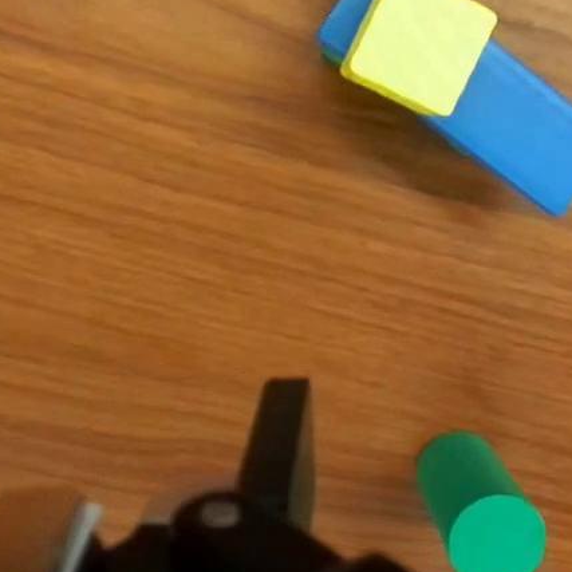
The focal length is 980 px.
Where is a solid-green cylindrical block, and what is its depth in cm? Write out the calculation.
Position in the image: (485, 516)
Endpoints: (441, 536), (515, 483)
Span in pixels = √((515 - 441)² + (536 - 483)²) = 91 px
True span ≈ 2.8 cm
Distance = focal length × true span / span in pixels = 980 × 2.8 / 91 = 30.2 cm
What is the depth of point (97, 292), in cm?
32.9
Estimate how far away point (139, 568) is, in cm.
11.2
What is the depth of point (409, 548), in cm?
36.2
